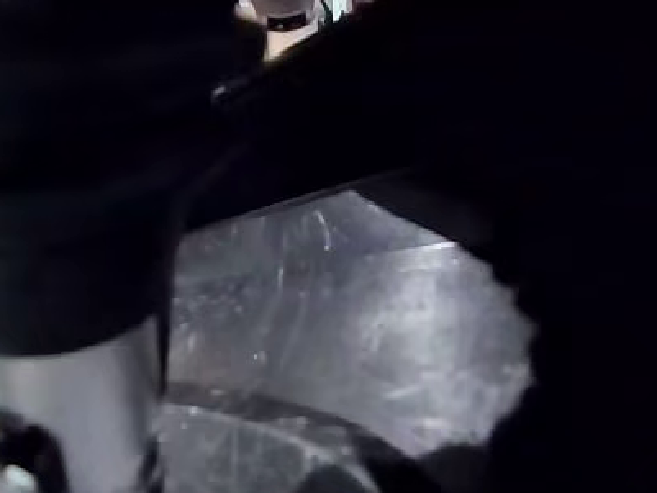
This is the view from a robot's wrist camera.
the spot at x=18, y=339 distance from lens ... 7 centimetres
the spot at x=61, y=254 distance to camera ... 6 centimetres
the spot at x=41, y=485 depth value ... 10 centimetres
